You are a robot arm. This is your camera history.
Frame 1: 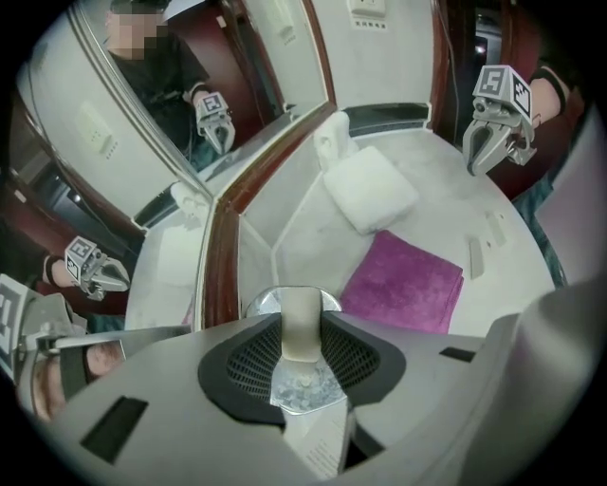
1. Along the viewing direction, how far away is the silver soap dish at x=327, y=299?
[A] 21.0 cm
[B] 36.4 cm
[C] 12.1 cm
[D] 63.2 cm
C
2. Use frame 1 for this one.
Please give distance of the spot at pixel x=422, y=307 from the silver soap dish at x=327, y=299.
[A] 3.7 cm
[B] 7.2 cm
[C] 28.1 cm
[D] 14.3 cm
D
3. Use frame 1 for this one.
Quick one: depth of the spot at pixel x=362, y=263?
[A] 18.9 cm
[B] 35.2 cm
A
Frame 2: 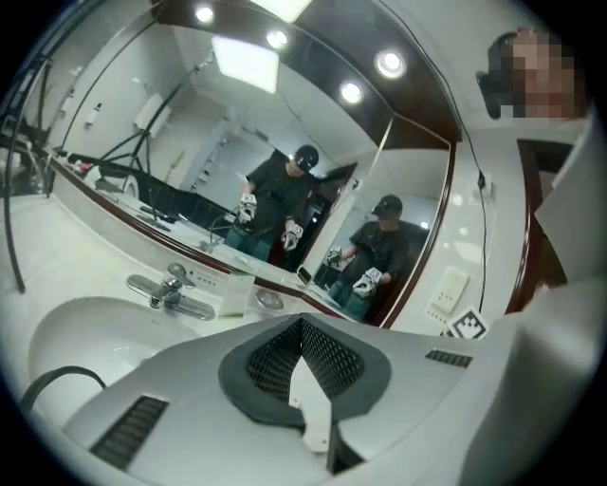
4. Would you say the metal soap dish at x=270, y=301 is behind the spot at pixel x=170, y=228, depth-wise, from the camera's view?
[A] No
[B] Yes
A
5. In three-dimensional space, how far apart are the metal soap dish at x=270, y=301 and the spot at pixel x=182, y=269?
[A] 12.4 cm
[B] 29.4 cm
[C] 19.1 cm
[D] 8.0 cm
B
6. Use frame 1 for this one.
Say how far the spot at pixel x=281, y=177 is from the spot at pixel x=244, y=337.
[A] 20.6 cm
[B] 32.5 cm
A
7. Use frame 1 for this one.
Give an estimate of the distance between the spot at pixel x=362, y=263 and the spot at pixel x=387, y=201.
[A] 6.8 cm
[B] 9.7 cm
B
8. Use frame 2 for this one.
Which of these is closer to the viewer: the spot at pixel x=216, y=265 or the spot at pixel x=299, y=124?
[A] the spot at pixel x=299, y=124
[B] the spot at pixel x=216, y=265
B
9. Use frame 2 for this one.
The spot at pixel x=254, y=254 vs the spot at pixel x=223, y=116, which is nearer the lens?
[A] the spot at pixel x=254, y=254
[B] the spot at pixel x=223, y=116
A
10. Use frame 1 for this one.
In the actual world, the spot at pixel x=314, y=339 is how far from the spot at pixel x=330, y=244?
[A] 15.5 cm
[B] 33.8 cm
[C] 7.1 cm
A
